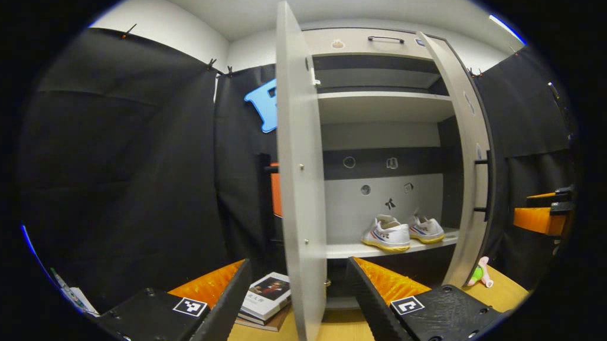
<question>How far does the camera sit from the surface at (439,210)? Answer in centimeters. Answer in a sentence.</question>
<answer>The surface at (439,210) appears at a camera distance of 60.5 centimeters.</answer>
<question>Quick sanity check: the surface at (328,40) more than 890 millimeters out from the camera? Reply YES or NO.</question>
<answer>NO.</answer>
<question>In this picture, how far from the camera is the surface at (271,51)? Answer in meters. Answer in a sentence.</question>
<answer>Seen from the camera, the surface at (271,51) lies at a depth of 1.250 meters.</answer>
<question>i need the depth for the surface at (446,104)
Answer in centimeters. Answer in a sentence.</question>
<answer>From the viewpoint of this photo, the surface at (446,104) is 39.3 centimeters away.</answer>
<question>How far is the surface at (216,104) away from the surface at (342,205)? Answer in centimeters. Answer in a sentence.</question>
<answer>The actual distance between the surface at (216,104) and the surface at (342,205) is close to 91.8 centimeters.</answer>
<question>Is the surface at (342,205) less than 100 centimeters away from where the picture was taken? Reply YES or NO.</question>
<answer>YES.</answer>
